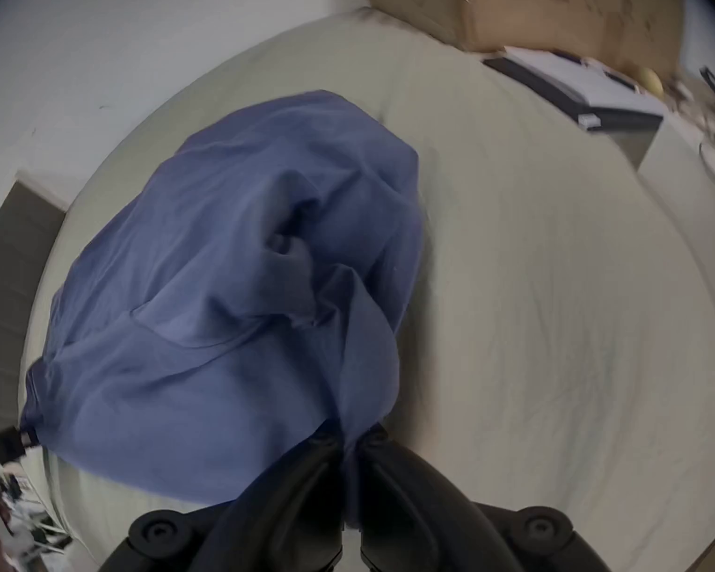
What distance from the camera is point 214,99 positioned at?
1.168 feet

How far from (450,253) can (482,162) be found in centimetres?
7.6

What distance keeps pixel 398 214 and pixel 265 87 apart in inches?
12.98

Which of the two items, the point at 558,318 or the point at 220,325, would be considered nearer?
the point at 558,318

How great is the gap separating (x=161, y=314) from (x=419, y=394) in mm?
177

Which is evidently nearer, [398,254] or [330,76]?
[398,254]

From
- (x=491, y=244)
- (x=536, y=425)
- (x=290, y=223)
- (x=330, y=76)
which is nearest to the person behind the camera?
(x=536, y=425)

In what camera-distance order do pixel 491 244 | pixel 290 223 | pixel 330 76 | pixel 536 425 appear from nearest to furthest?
pixel 536 425, pixel 491 244, pixel 290 223, pixel 330 76

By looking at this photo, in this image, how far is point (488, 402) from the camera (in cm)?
10.3

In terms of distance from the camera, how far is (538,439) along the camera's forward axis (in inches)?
3.53

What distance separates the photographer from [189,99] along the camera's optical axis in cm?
44.2

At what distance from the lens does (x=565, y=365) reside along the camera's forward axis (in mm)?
99

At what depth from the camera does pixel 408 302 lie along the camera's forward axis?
130 millimetres

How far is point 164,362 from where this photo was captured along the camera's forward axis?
0.148 metres

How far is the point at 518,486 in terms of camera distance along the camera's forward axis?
0.273 ft

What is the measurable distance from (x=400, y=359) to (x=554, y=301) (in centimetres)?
8.5

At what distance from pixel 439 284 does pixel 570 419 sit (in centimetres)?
9.6

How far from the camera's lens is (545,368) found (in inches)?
4.00

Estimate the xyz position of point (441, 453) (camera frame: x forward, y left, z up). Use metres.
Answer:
(0.099, -0.038, -0.074)

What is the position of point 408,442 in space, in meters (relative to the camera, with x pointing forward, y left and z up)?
(0.105, -0.024, -0.070)

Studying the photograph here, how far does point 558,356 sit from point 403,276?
0.088 metres

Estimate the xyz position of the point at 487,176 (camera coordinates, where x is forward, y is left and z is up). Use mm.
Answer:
(149, -82, 71)

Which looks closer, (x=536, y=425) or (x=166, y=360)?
(x=536, y=425)
